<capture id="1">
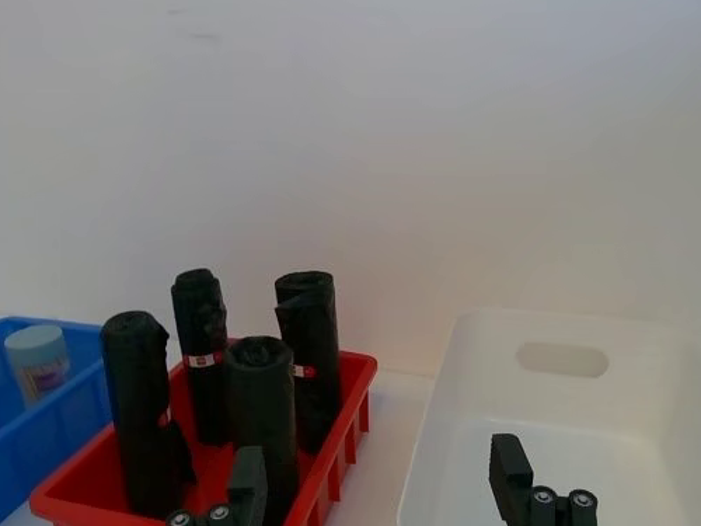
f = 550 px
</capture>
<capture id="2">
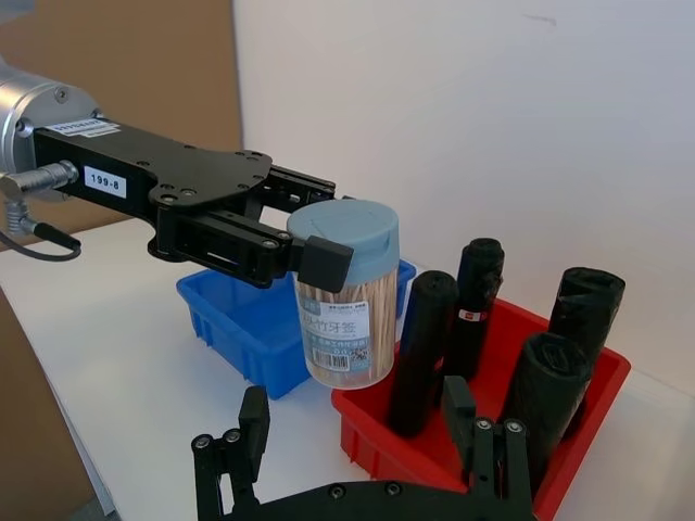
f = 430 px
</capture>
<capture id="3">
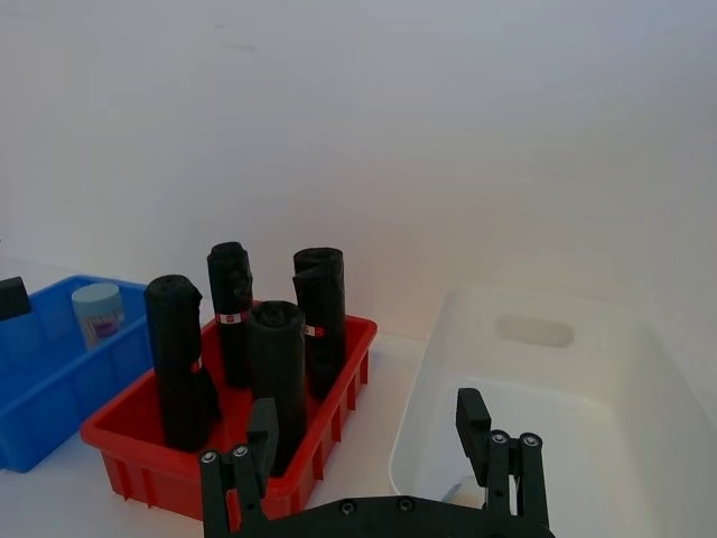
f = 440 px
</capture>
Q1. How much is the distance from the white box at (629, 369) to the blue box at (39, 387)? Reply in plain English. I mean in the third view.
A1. Somewhere around 0.540 metres.

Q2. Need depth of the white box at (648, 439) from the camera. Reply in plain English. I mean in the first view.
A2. Roughly 0.468 metres.

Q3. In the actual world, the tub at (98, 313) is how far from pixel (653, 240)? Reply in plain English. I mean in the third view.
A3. ~0.612 metres

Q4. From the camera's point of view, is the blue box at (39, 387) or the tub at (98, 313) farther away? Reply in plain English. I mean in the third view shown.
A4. That's the tub.

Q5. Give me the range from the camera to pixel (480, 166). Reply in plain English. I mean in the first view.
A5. Maybe 0.519 metres.

